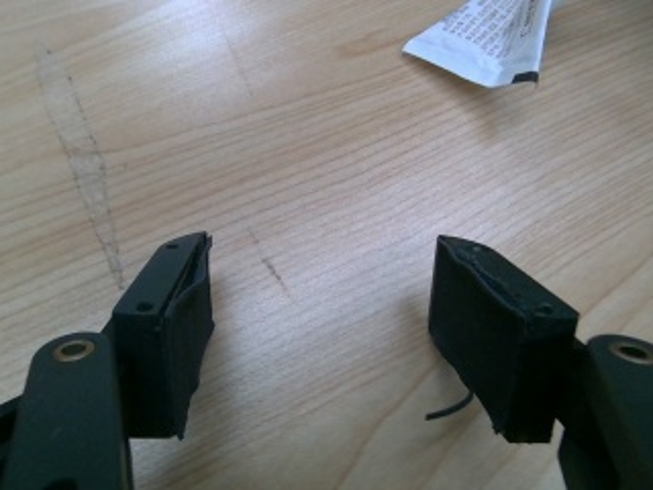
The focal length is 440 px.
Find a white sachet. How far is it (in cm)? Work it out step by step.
Location: (486, 35)
Opposite edges: (407, 43), (543, 43)
Size in pixels = 543 - 407 = 136 px
True size: about 4.1 cm
Distance from the camera = focal length * true size / size in pixels = 440 * 4.1 / 136 = 13.3 cm
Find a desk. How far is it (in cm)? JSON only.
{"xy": [280, 162], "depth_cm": 13.0}
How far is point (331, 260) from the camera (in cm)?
11.7
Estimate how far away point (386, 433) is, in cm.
10.0
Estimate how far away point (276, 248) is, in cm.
11.9
